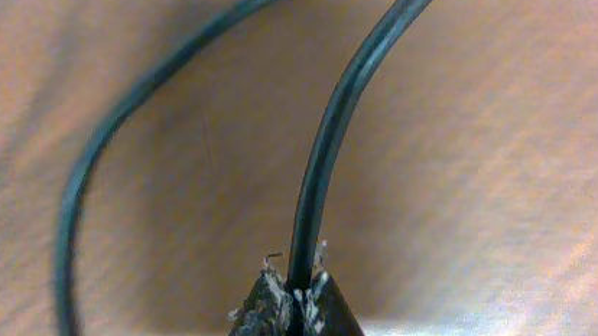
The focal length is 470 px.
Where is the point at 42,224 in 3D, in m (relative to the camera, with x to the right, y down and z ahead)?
(-0.068, 0.015, 0.122)

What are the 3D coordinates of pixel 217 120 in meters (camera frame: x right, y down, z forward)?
(-0.021, -0.012, 0.121)

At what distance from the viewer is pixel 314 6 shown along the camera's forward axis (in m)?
0.121

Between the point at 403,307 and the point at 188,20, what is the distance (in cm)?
9.2

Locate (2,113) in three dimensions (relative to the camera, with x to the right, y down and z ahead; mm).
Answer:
(-80, -15, 124)

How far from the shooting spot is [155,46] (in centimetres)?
12.2

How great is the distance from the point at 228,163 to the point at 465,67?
0.214 feet

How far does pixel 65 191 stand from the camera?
12.2 cm

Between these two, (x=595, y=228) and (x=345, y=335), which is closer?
(x=345, y=335)

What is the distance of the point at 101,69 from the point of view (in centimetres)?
12.3

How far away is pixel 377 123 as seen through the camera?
0.392 ft

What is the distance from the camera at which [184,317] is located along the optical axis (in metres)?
0.120

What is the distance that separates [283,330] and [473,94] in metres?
0.076

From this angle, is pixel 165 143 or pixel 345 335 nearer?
pixel 345 335

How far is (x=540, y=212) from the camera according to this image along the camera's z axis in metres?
0.117

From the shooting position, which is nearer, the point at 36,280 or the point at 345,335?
the point at 345,335

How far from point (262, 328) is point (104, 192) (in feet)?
0.215

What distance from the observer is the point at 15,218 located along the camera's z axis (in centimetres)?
12.3

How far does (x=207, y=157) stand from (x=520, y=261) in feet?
0.271

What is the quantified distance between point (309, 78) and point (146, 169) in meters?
0.049

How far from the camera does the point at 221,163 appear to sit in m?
0.121
